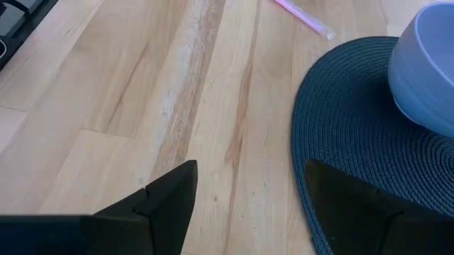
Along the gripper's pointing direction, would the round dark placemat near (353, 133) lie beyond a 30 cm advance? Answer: no
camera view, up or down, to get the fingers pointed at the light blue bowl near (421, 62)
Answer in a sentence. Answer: Shift up, then it points at the light blue bowl near (421, 62).
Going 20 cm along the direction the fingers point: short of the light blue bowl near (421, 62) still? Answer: no
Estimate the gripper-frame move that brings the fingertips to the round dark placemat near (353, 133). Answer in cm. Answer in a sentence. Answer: Move the gripper 11.9 cm right, 3.2 cm down and 12.4 cm forward.
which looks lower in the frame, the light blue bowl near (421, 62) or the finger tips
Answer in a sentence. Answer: The finger tips are lower in the frame.
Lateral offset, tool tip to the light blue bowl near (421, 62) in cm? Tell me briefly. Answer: Looks like 15.2 cm right.
